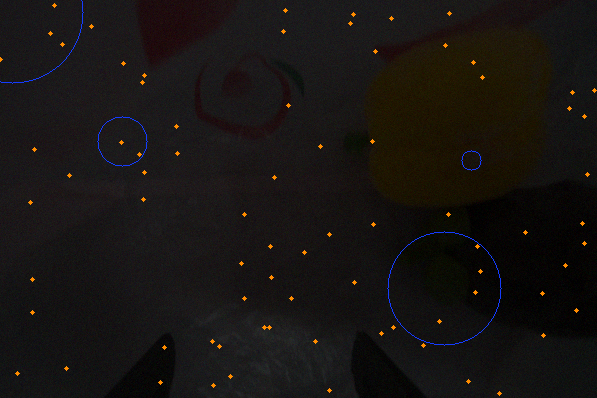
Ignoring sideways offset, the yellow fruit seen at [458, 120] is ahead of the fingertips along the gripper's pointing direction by 0.02 m.
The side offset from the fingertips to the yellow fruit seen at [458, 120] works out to 0.07 m to the right.
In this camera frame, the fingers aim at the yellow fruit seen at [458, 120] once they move up.
